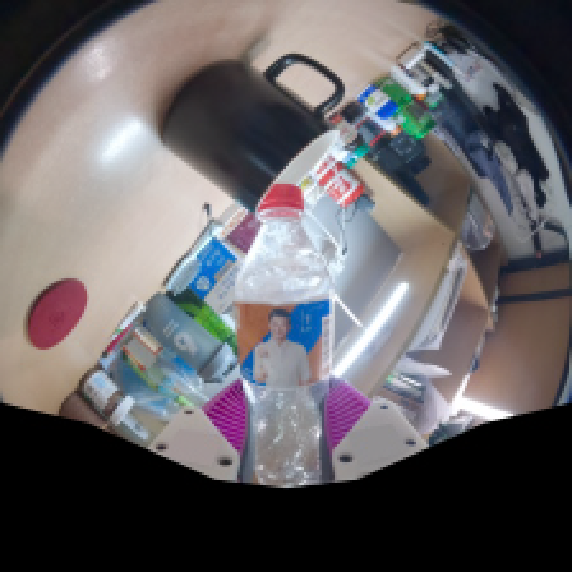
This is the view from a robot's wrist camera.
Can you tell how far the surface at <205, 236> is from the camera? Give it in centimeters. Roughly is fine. Somewhere near 40 centimeters.
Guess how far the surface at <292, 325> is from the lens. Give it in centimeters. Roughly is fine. Looks like 9 centimeters.
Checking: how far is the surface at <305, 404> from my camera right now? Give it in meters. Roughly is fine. I'd estimate 0.10 meters.
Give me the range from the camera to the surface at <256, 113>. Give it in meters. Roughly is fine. It's 0.09 meters away.
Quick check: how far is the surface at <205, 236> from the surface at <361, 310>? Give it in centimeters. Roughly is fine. Estimated: 64 centimeters.
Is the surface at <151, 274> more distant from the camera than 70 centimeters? no
